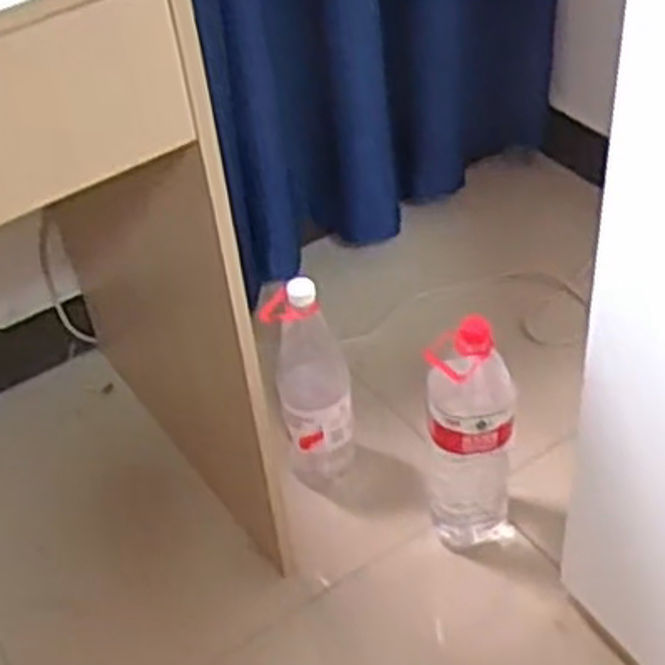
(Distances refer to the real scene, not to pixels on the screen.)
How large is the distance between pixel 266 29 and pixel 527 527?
727mm

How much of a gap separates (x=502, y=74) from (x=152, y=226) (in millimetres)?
794

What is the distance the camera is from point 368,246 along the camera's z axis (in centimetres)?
171.2

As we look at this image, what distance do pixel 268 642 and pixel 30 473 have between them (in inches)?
17.10

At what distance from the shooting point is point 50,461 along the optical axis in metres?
1.474

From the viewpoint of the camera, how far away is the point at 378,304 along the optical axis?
1731mm

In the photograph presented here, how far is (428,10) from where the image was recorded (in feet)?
5.326

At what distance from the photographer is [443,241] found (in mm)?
1782

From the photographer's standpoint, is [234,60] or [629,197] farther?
[234,60]

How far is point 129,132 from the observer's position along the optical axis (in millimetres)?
871

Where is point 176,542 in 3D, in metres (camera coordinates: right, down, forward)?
(-0.198, 0.266, 1.355)

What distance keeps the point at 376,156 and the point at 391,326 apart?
11.66 inches

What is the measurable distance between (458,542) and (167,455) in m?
0.409

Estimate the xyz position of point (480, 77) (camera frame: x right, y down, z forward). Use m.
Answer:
(0.238, -0.408, 1.736)

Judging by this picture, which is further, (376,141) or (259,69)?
(376,141)

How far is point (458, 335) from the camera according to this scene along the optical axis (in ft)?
3.744

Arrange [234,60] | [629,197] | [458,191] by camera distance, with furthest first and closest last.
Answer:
[458,191], [234,60], [629,197]

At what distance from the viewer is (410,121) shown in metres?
1.682

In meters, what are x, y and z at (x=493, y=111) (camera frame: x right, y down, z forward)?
(0.266, -0.364, 1.780)

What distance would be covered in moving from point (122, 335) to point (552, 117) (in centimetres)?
81.9

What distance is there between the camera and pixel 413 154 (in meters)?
1.717

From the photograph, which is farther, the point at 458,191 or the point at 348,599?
the point at 458,191

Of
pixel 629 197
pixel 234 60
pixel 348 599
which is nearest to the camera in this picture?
pixel 629 197
